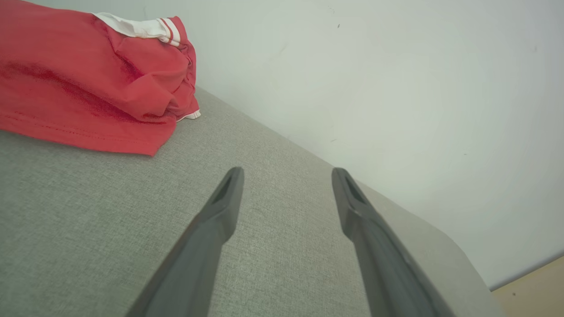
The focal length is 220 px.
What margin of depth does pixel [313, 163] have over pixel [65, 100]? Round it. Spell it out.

Twenty-seven centimetres.

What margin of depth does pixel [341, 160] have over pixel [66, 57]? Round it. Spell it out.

Fifty-two centimetres.

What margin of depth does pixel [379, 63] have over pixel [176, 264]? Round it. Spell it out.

Fifty-one centimetres.

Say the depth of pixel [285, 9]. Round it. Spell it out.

Fifty-two centimetres.

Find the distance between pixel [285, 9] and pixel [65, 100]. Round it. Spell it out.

Forty-nine centimetres.

